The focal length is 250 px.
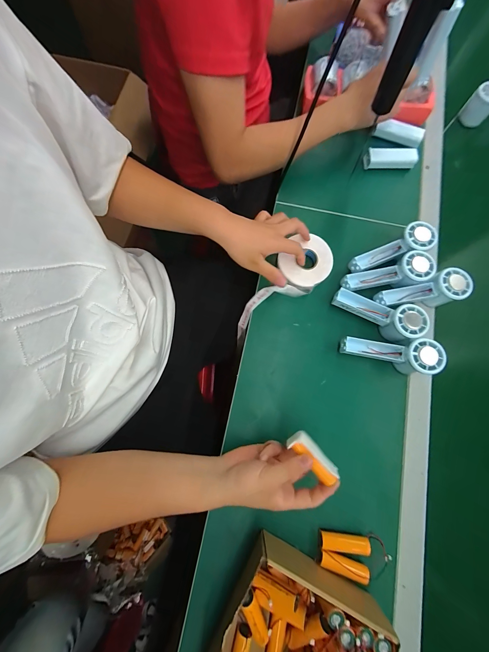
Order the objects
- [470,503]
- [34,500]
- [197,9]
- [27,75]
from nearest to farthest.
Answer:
[27,75] → [34,500] → [197,9] → [470,503]

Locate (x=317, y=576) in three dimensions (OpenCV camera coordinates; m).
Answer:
(0.098, 0.338, 0.339)

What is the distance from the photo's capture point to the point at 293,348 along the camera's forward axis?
0.46 metres

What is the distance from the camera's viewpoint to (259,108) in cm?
57.5

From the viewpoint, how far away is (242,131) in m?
0.45

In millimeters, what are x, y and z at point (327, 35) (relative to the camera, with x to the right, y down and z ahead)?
(193, -674, 584)

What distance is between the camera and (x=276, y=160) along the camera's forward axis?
1.645 ft

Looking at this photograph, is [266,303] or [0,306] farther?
[266,303]

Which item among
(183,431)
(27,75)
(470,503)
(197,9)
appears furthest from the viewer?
(470,503)

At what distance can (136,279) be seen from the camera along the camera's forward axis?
436mm

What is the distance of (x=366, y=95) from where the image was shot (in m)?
0.45

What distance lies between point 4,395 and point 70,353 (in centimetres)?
8.5

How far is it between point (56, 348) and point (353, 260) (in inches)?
18.66

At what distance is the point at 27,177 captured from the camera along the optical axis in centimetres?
20.6

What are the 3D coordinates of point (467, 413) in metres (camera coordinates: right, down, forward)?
(0.835, 0.330, 0.944)

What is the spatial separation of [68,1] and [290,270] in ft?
6.07

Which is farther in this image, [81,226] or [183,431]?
[183,431]

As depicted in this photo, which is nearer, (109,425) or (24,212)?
(24,212)

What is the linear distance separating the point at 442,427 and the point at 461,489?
20.7cm

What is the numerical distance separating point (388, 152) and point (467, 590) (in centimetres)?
111.9

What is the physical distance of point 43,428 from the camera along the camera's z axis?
0.28 metres

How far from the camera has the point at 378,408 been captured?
443 mm

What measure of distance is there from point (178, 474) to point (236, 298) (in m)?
0.49
